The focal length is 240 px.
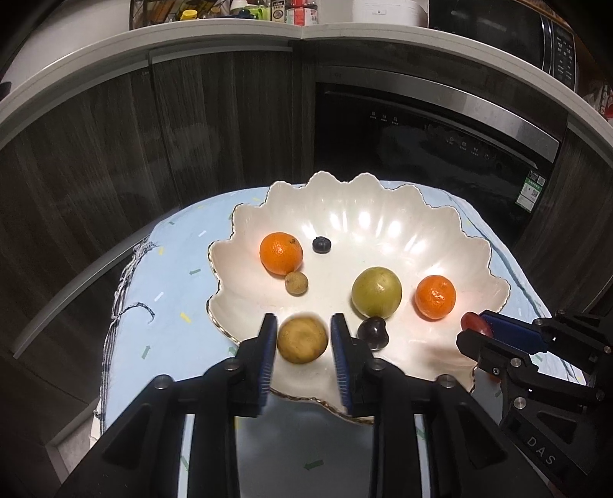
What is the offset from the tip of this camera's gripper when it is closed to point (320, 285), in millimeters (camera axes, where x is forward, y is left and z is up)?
(116, -19, 11)

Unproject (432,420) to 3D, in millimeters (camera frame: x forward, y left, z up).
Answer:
(56, -43, -52)

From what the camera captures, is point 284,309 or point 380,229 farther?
point 380,229

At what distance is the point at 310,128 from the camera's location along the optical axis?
580 mm

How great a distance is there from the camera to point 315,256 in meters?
0.273

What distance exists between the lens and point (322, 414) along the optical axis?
0.160 m

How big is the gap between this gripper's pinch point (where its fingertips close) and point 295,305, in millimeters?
98

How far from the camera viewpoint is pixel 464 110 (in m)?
0.304

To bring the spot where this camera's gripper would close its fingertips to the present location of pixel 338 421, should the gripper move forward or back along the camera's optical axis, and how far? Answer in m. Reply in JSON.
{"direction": "forward", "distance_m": 0.025}

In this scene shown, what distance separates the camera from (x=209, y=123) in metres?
0.392

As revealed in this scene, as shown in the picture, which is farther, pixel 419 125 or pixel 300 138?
pixel 300 138

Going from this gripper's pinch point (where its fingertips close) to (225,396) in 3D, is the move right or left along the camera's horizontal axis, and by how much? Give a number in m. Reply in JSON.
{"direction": "left", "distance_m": 0.024}

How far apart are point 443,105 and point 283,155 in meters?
0.434

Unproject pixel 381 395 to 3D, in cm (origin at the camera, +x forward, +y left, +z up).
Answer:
(6.3, -2.5, -4.2)

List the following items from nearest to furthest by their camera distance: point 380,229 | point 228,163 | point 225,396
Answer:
1. point 225,396
2. point 380,229
3. point 228,163

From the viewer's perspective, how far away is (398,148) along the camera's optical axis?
1.519ft

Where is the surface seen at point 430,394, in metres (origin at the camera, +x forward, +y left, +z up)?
(0.064, -0.044, -0.046)

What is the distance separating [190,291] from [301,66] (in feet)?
1.961

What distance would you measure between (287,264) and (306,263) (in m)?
0.038

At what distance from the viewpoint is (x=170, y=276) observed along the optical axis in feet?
0.826

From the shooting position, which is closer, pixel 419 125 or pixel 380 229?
pixel 380 229

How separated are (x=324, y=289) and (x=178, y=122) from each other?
1.309 feet

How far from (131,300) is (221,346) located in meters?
0.130

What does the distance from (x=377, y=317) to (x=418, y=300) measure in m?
0.054

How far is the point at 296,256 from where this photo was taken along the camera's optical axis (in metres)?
0.237

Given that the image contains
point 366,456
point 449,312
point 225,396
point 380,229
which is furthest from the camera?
point 380,229

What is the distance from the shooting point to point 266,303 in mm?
219
